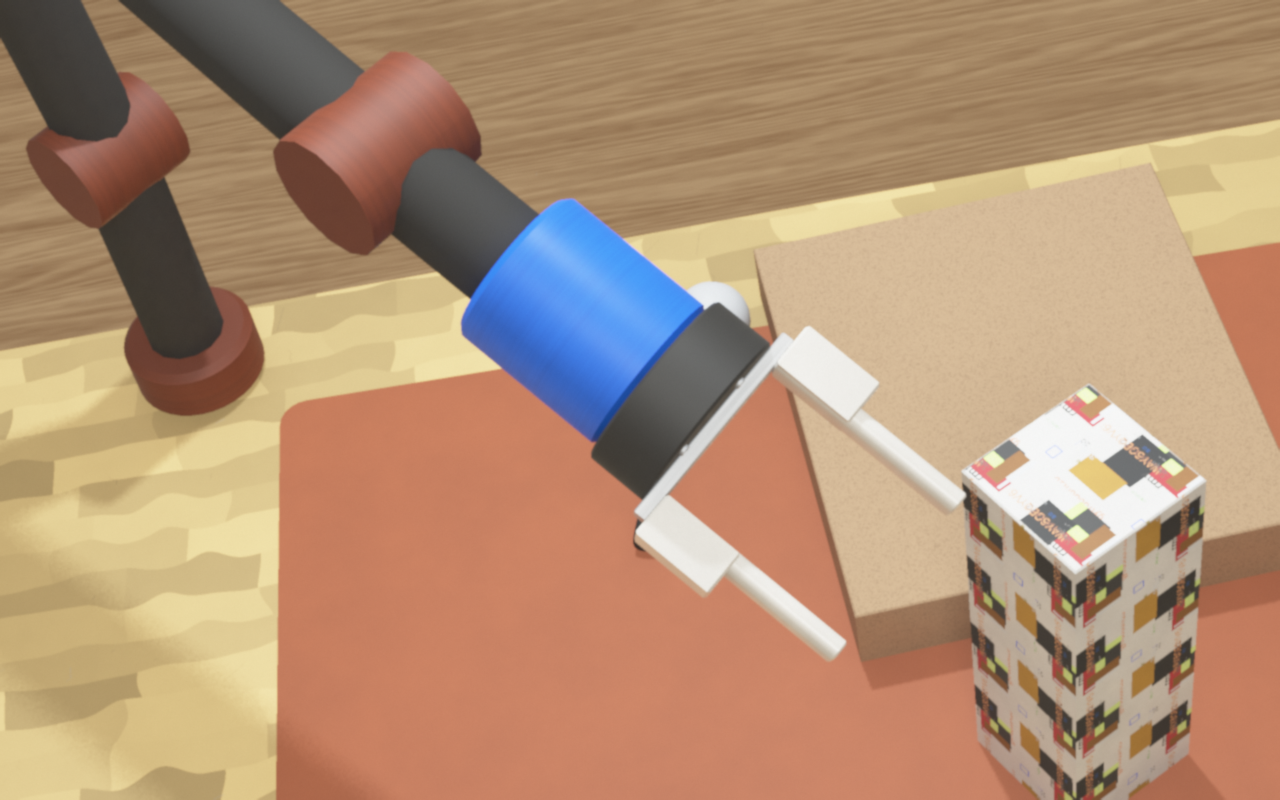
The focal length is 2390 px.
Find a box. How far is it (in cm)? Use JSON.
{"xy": [1083, 601], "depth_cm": 95.8}
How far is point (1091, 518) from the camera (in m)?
0.955
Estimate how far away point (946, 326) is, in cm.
125.5
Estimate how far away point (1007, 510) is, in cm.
96.4
